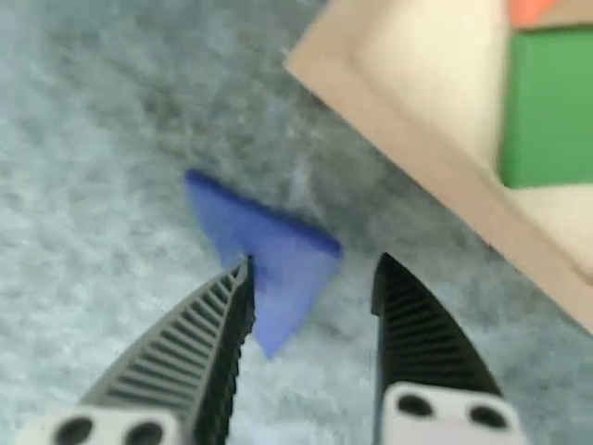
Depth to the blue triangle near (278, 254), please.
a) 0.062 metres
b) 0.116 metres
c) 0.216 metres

b)

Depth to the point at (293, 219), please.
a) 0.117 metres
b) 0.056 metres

a)

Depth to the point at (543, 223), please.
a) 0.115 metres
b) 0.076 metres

a)

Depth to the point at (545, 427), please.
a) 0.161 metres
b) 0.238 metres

a)

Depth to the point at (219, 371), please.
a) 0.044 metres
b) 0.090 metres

b)

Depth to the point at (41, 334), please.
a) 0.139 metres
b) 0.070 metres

a)

